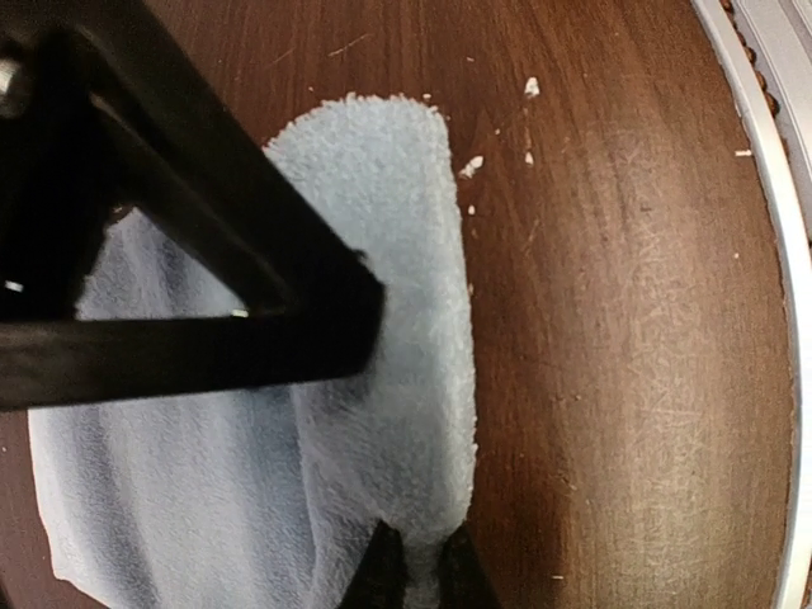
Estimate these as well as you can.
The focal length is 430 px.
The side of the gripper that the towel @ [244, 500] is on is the left.
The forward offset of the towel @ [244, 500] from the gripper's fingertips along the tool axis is 0.02 metres.
